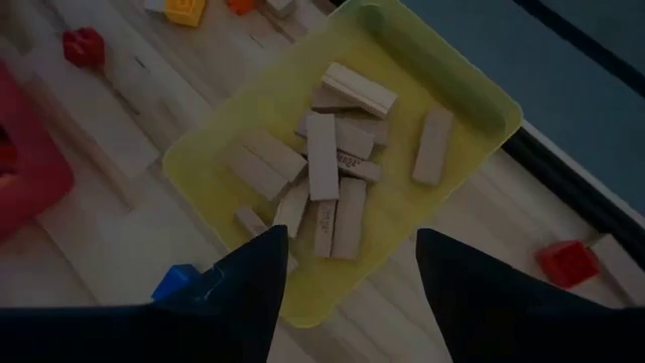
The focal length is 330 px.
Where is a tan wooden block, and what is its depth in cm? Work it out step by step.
Position in the image: (320, 126)
Opposite edges: (319, 115), (325, 198)
Span in the image = √((325 - 319)² + (198 - 115)²) = 83 px
Physical span ≈ 7.6 cm
Depth = focal length · physical span / span in the image = 330 · 7.6 / 83 = 30.2 cm
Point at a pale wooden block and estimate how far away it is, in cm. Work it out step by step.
Position in the image: (278, 155)
Opposite edges: (266, 162), (281, 141)
Span in the image = √((281 - 266)² + (162 - 141)²) = 26 px
Physical span ≈ 2.4 cm
Depth = focal length · physical span / span in the image = 330 · 2.4 / 26 = 30.5 cm
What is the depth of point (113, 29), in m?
0.372
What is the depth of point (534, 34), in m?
1.317
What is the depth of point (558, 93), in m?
1.260
